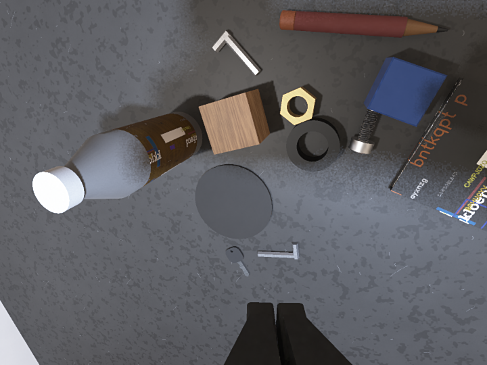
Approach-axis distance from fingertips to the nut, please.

Roughly 9.0 in

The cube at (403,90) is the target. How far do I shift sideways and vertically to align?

Right by 4.7 in / up by 2.9 in

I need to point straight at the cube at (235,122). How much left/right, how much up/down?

Left by 0.8 in / up by 1.8 in

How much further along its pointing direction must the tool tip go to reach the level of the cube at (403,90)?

Roughly 6.9 in

